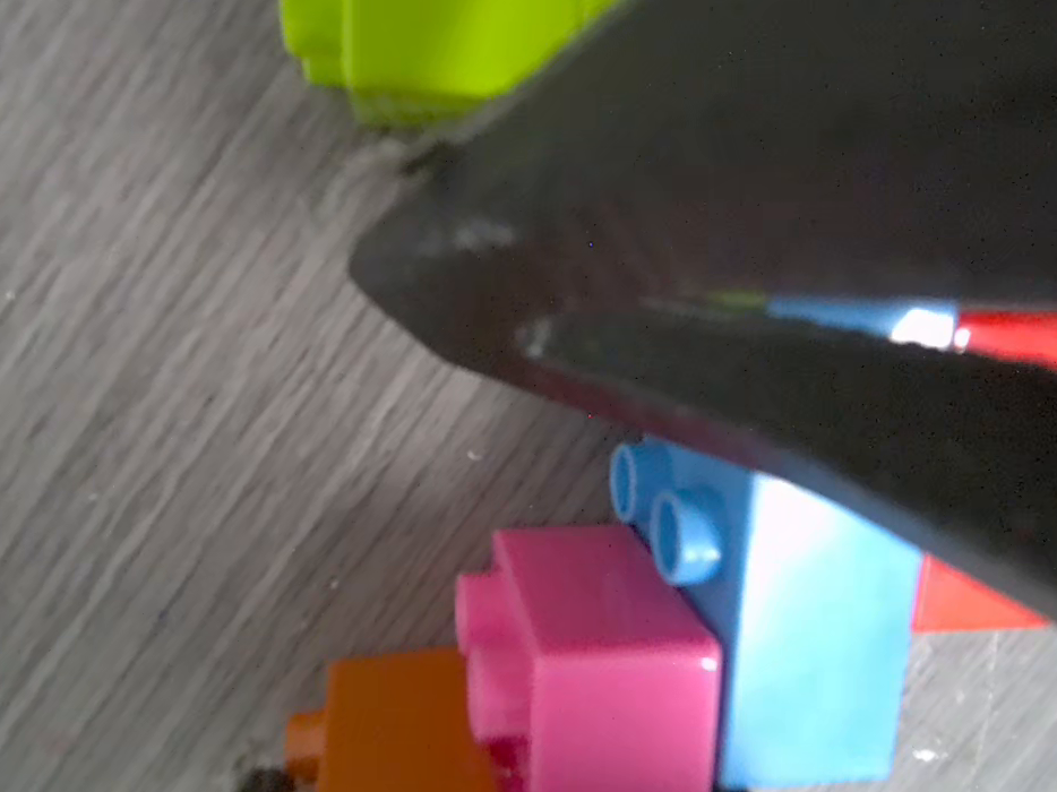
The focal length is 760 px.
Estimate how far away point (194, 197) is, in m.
0.09
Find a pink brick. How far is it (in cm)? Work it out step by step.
Location: (586, 647)
Endpoints: (477, 738), (716, 720)
Size in the image = √((716 − 477)² + (738 − 720)²) = 240 px
Physical size ≈ 2.5 cm
Distance = focal length × physical size ÷ size in the image = 760 × 2.5 ÷ 240 = 7.9 cm
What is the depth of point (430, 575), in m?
0.10
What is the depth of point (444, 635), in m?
0.10
